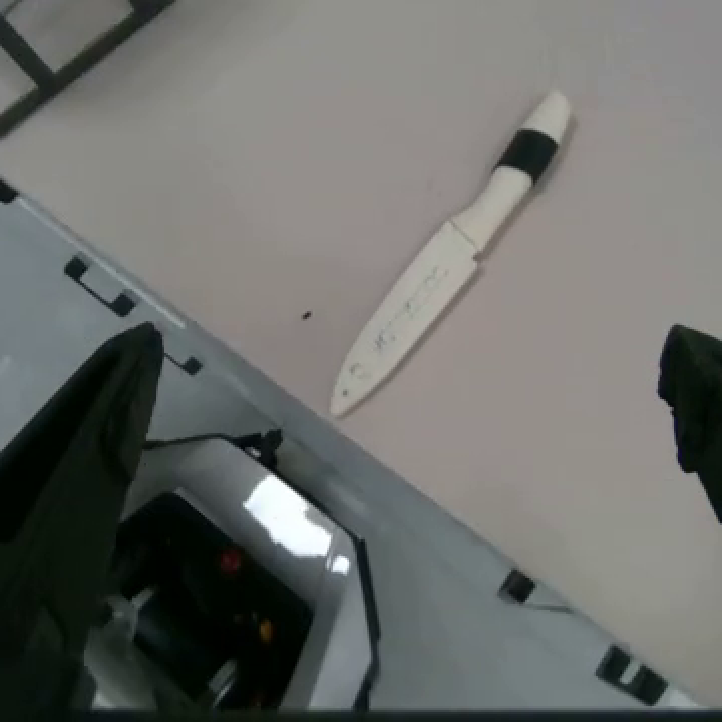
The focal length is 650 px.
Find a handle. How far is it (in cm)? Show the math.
Position in the image: (536, 143)
Edge pixels: (468, 236), (567, 103)
Span in the image = √((567 - 468)² + (236 - 103)²) = 166 px
Physical span ≈ 8.1 cm
Distance from the camera = focal length × physical span / span in the image = 650 × 8.1 / 166 = 31.7 cm
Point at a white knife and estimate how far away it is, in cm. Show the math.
Position in the image: (438, 273)
Edge pixels: (332, 404), (571, 110)
Span in the image = √((571 - 332)² + (404 - 110)²) = 379 px
Physical span ≈ 17.8 cm
Distance from the camera = focal length × physical span / span in the image = 650 × 17.8 / 379 = 30.5 cm
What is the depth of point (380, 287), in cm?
30.2
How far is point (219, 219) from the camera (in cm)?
32.8
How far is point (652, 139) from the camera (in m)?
0.299
